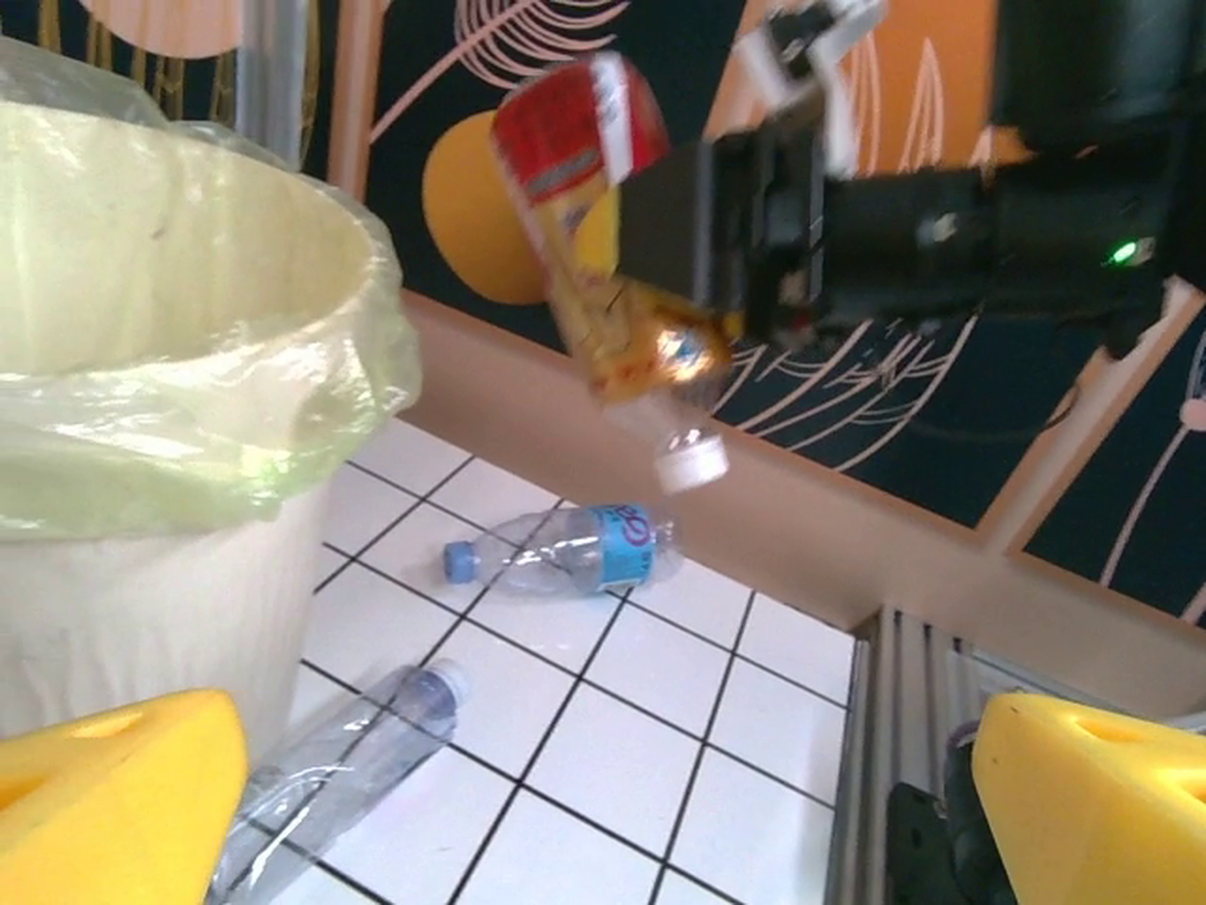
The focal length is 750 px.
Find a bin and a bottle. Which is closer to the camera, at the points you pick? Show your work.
Bin: at (127, 566), depth ≈ 24.7 cm
Bottle: at (600, 547), depth ≈ 58.6 cm
Comparison: 24.7 < 58.6
Closer: bin
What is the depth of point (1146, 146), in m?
0.230
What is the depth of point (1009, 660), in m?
0.703
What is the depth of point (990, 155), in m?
0.545
